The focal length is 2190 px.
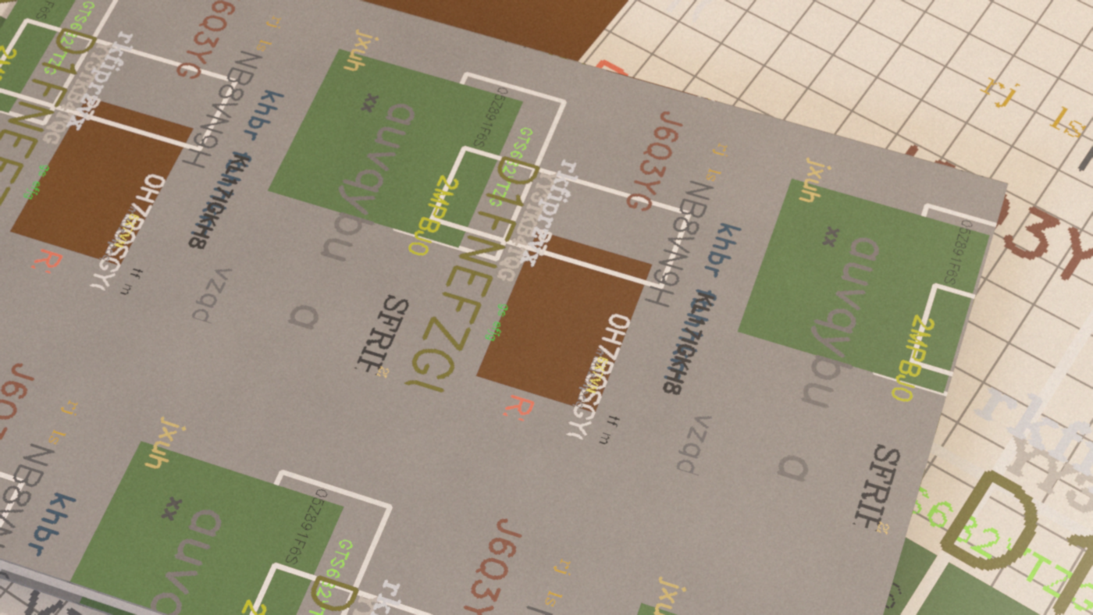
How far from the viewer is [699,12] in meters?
0.49

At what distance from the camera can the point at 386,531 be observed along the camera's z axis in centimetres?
41.2

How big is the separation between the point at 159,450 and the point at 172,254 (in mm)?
45

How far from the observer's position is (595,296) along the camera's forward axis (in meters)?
0.44

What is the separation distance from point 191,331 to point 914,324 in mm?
144

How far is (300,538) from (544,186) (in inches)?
3.65

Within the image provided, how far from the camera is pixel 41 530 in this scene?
0.41 meters

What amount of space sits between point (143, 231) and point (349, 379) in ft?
0.18

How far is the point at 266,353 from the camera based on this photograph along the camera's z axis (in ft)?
1.42

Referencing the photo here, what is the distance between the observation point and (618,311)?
0.44 metres

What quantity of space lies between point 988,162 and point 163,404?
182mm

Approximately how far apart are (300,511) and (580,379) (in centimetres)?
6.0

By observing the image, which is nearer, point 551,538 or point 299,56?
point 551,538

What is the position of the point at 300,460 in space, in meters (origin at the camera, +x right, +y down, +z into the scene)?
(-0.047, 0.029, 0.419)

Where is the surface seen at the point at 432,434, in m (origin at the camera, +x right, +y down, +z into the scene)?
(-0.022, 0.025, 0.423)

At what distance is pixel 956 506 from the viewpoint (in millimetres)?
428

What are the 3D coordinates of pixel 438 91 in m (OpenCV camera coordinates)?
(-0.023, -0.046, 0.466)

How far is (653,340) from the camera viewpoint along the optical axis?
0.43m

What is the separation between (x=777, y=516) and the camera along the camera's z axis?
414 millimetres

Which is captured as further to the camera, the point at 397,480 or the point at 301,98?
the point at 301,98
